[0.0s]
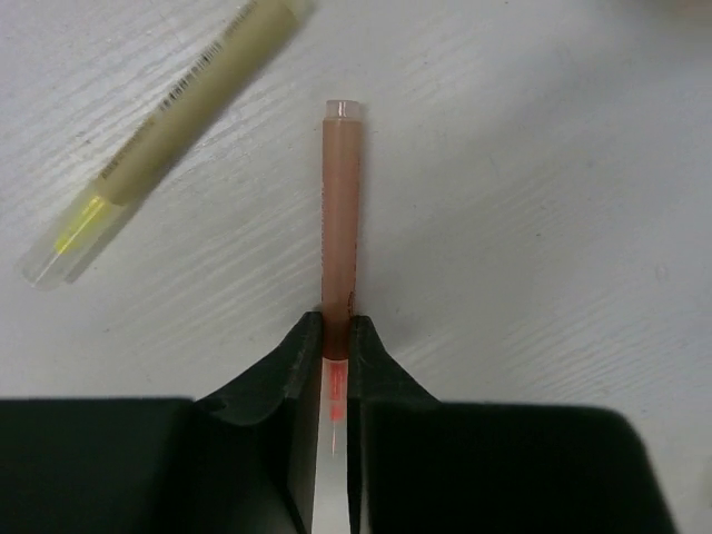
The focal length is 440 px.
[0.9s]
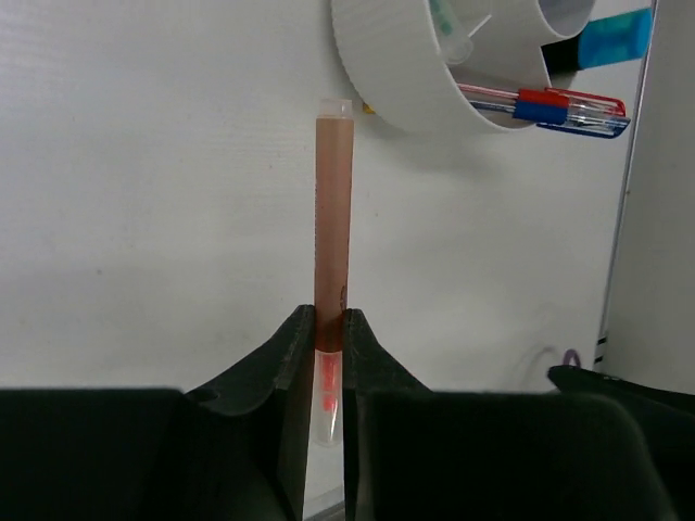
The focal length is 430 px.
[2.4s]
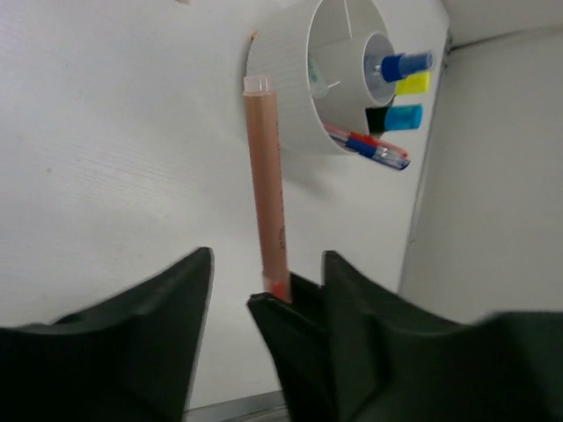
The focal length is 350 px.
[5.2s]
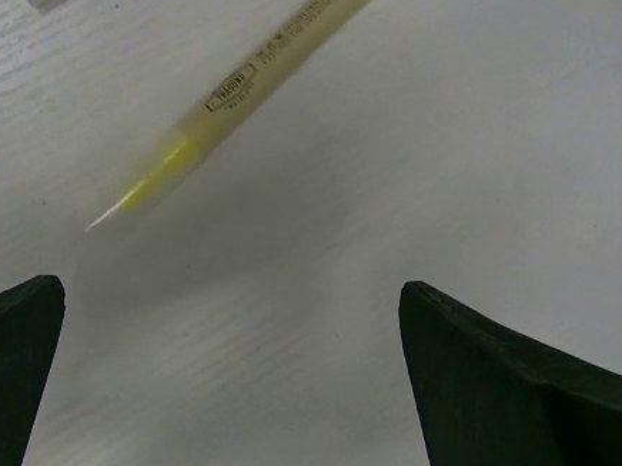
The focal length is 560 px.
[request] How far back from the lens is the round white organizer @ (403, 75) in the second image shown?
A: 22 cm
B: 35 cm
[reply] A
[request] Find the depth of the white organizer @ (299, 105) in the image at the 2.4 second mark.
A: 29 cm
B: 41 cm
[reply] A
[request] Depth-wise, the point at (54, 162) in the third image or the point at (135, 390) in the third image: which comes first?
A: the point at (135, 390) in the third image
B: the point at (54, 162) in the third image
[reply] A
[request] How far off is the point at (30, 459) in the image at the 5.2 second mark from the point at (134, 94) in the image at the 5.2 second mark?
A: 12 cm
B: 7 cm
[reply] A
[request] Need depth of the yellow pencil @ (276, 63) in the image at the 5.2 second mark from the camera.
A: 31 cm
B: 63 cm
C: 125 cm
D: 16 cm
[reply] D
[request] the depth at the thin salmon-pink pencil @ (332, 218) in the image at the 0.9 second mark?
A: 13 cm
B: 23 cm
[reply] A
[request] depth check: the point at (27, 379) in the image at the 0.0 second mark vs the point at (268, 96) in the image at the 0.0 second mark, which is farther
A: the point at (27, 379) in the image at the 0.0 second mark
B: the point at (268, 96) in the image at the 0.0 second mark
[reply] A
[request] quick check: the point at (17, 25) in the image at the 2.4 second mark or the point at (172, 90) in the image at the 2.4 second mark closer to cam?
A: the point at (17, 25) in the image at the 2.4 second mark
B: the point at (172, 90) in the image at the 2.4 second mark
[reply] A
